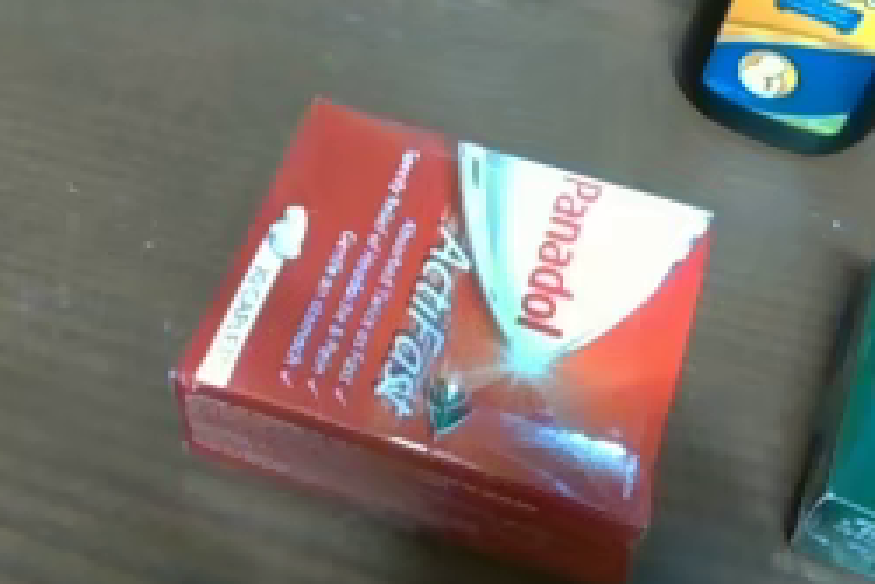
How much jaw opening does the red box require? Reply in plain English.
Probably around 8.3 cm.
